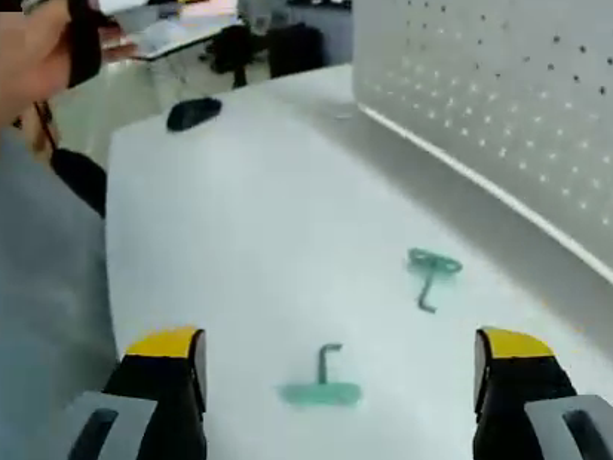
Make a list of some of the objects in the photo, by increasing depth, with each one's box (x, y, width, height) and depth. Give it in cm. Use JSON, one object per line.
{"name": "green metal hook", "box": [281, 343, 81, 64], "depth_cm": 16.1}
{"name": "green metal hook", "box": [408, 248, 55, 65], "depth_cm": 23.5}
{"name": "black computer mouse", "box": [166, 98, 57, 34], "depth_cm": 45.4}

